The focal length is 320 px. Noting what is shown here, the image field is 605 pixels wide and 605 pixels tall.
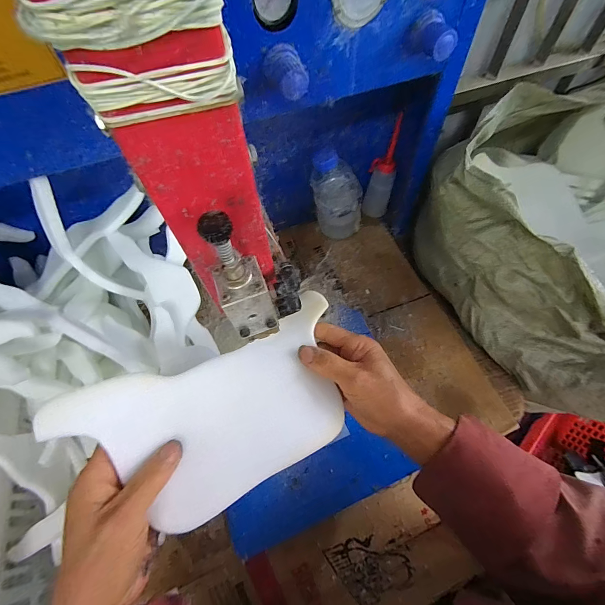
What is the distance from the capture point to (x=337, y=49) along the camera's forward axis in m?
0.33

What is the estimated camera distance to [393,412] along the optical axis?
0.962ft

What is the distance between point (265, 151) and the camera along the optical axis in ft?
1.67

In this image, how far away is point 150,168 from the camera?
16.1 cm

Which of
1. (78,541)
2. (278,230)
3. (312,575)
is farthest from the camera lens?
(278,230)

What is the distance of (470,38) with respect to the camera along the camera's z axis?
36.4cm

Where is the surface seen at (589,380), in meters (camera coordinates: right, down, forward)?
(0.392, 0.106, 0.441)

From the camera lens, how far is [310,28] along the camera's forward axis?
304mm

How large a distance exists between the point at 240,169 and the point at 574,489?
383 millimetres

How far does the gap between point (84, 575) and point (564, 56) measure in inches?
39.29

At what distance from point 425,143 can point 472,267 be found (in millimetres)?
195

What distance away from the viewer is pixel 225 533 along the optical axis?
41.9 cm

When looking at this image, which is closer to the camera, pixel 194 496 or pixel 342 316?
pixel 194 496

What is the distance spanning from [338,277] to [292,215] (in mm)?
157

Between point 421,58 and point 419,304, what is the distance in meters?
0.35

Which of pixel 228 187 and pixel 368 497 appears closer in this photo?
pixel 228 187

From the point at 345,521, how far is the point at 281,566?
10.0cm

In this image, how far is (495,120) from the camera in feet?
1.39

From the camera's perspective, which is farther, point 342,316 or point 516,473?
point 342,316

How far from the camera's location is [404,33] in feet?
1.11

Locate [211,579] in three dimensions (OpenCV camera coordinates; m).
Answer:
(-0.115, 0.349, 0.407)

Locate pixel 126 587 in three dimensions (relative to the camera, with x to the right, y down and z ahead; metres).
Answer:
(-0.117, 0.190, 0.215)

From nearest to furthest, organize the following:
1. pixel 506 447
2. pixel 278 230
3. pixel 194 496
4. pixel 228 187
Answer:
pixel 228 187 < pixel 194 496 < pixel 506 447 < pixel 278 230
